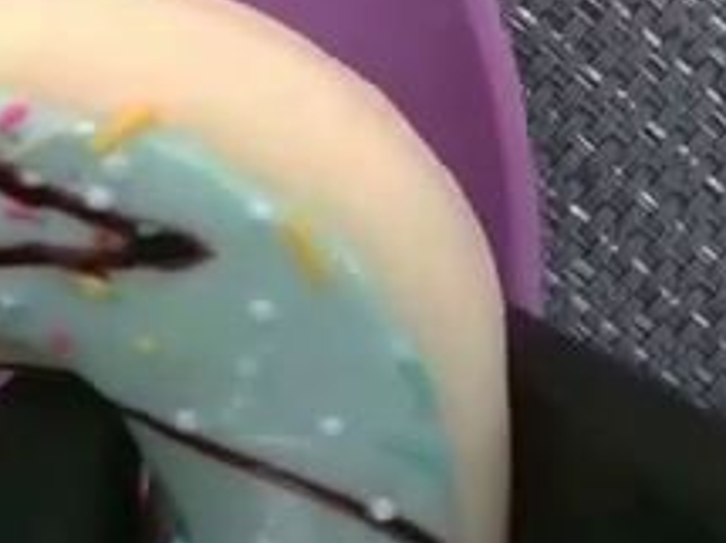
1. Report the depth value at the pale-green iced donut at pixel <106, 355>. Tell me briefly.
The camera is 0.080 meters from the pale-green iced donut at pixel <106, 355>.
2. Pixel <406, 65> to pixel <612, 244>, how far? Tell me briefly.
It comes to 0.037 meters.
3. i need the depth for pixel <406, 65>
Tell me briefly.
Somewhere near 0.122 meters.
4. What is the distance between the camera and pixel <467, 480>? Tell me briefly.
The camera is 0.088 meters from pixel <467, 480>.
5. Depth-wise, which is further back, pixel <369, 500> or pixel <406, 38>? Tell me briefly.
Pixel <406, 38> is further away.
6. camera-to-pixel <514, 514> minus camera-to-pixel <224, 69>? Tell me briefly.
Something like 0.021 meters.
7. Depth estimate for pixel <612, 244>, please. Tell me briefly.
0.141 meters, roughly.
